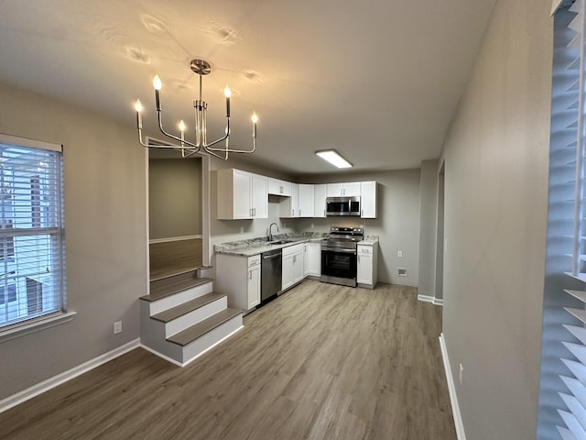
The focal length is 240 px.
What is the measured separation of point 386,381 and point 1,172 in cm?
373

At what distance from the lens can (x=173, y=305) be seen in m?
3.04

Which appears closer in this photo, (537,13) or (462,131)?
(537,13)

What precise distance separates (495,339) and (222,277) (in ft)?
11.4

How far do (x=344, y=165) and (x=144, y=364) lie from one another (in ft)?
14.1

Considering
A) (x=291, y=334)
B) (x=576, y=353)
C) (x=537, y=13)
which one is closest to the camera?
(x=576, y=353)

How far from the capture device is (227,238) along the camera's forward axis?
13.8 ft

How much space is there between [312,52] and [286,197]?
419 cm

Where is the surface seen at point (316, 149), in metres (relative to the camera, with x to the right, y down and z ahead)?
(0.35, -1.05, 3.62)

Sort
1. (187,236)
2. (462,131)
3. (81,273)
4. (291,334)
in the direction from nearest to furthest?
(462,131) → (81,273) → (291,334) → (187,236)

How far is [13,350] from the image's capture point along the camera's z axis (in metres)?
1.98

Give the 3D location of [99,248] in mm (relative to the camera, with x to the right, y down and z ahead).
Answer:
(-2002, 298, 2506)

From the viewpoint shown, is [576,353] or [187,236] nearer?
[576,353]

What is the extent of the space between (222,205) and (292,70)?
2.63 meters

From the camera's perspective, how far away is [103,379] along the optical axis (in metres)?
2.29

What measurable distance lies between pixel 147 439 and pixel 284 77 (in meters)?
2.72

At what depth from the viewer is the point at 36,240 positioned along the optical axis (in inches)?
83.8

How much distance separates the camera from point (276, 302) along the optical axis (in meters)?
4.21

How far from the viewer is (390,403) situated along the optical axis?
2010 mm

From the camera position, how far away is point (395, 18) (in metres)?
1.21

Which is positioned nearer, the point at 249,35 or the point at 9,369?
the point at 249,35

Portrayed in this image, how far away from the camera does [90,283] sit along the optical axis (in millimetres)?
2439

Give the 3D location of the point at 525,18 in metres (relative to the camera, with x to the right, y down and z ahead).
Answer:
(0.78, -0.67, 0.81)
